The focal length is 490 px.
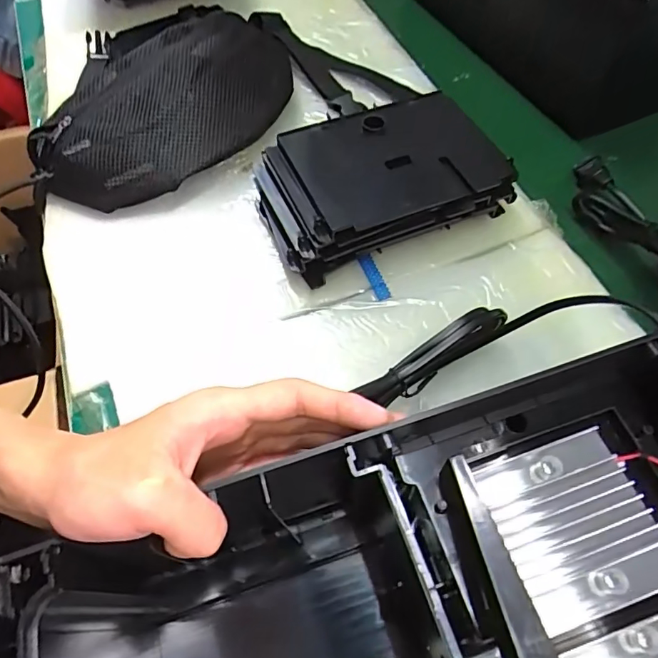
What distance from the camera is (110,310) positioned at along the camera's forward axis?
55.7cm

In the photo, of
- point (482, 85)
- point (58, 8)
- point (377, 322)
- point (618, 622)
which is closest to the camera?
point (618, 622)

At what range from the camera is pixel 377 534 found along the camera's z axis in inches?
12.13

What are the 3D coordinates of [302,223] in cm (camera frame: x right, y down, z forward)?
(-2.1, -8.4, 39.0)

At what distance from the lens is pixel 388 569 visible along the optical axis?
1.001 feet

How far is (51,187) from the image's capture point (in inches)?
18.29

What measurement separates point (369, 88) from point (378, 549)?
0.464 metres

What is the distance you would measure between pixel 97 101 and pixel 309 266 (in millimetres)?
270

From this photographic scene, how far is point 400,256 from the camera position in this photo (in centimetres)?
42.3

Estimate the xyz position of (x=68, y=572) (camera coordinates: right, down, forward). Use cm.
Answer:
(-15.2, 14.2, 28.5)

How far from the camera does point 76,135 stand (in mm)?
450

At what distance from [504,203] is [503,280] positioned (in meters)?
0.072

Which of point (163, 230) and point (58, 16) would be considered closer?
point (163, 230)

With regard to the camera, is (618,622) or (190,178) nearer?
(618,622)

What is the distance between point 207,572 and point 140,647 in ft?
0.171

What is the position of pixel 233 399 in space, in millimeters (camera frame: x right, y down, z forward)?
(-42, 31, 216)

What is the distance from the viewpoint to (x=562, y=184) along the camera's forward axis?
0.465 meters

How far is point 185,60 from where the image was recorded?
480mm

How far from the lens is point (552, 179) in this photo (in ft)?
1.547

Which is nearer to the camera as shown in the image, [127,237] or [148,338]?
[127,237]

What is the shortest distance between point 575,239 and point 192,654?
43.6 cm

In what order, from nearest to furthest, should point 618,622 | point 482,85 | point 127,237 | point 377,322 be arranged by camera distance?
point 618,622, point 377,322, point 127,237, point 482,85

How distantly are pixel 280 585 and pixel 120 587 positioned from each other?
9.5 centimetres
